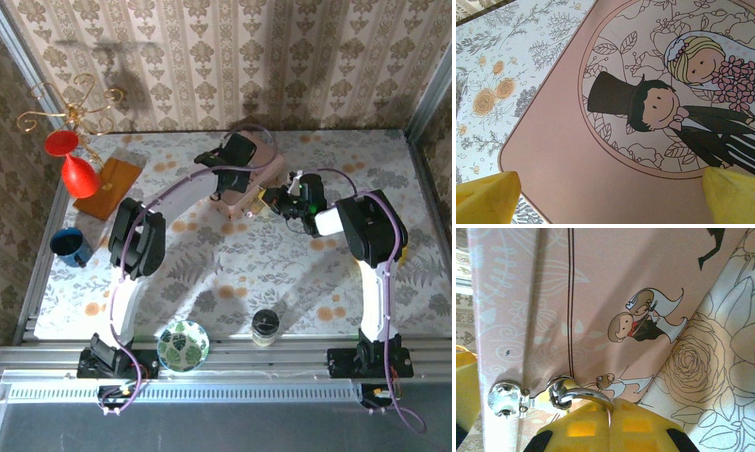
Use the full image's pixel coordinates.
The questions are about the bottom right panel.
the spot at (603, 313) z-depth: 6.5 cm.
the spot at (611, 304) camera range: 6.4 cm.
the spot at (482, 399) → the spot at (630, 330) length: 6.4 cm.
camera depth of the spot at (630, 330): 7.5 cm.
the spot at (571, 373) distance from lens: 7.8 cm.
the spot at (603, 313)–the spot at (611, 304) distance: 0.4 cm.
